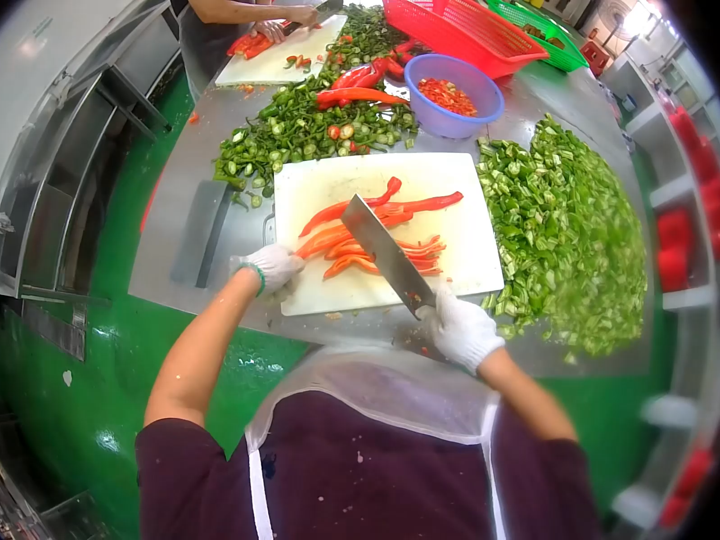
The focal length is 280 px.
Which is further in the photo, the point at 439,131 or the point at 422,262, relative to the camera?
the point at 439,131

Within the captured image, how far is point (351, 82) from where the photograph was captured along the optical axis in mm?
561

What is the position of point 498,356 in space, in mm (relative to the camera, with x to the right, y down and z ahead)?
(171, 103, 296)

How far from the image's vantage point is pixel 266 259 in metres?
0.366

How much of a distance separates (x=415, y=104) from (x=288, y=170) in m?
0.330

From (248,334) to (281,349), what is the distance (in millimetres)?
215

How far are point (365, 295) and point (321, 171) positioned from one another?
0.263m

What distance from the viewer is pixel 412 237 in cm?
51.9

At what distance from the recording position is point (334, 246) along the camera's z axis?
19.18 inches

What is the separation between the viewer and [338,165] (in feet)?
1.765

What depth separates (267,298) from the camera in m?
0.385

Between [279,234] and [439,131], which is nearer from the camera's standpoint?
[279,234]

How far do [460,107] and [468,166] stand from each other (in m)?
0.199

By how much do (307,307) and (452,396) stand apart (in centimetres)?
31.3

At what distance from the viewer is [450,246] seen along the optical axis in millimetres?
523

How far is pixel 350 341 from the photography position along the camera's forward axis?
48.7 cm

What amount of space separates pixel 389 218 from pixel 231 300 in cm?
31.6

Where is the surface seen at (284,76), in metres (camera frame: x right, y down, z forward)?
(-0.195, -0.541, 0.607)

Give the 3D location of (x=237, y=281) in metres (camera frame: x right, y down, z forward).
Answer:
(-0.152, 0.014, 0.321)

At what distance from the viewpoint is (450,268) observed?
512mm
